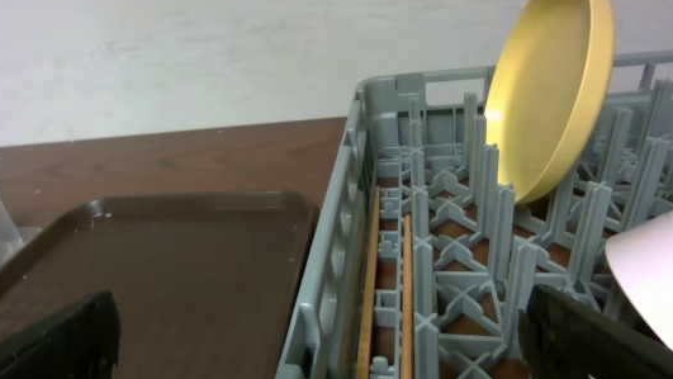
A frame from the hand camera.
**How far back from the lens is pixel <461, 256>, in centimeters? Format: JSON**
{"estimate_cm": 32.1}

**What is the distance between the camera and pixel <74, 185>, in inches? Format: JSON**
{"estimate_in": 21.0}

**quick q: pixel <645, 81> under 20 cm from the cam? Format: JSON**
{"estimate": false}

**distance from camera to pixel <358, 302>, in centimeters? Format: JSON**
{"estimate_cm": 28.4}

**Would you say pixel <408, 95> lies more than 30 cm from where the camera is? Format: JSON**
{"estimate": true}

